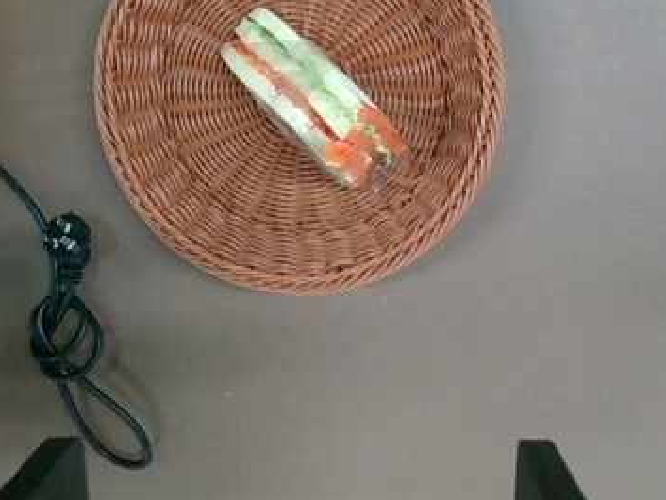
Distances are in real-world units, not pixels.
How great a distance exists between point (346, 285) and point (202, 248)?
0.111 meters

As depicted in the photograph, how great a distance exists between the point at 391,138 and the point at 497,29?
5.02 inches

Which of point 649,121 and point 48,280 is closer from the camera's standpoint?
point 649,121

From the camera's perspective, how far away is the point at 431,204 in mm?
537

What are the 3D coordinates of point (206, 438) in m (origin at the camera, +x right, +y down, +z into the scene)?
(-0.108, 0.162, 0.641)

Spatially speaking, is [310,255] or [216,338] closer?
[310,255]

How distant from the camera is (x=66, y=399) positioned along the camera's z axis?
634 mm

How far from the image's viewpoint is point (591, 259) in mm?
580

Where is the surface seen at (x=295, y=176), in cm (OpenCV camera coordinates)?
(-2.9, -5.7, 56.9)

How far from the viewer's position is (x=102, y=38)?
0.518m

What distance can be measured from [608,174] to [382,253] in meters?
0.191

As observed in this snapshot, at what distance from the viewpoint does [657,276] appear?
22.77 inches

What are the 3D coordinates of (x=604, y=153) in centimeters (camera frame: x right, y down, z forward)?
(21.2, -7.5, 55.9)

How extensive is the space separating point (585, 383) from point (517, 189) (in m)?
0.174

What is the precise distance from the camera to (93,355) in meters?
0.617

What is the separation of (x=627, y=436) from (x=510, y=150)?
26.4 cm

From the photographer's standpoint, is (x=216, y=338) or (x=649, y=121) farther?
(x=216, y=338)

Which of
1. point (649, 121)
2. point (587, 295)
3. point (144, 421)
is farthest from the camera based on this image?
point (144, 421)

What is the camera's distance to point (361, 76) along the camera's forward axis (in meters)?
0.543

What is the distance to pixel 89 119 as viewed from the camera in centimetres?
58.5

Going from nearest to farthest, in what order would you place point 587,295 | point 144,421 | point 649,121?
point 649,121
point 587,295
point 144,421

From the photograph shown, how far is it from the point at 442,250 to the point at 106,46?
0.970 ft

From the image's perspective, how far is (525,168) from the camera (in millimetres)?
567
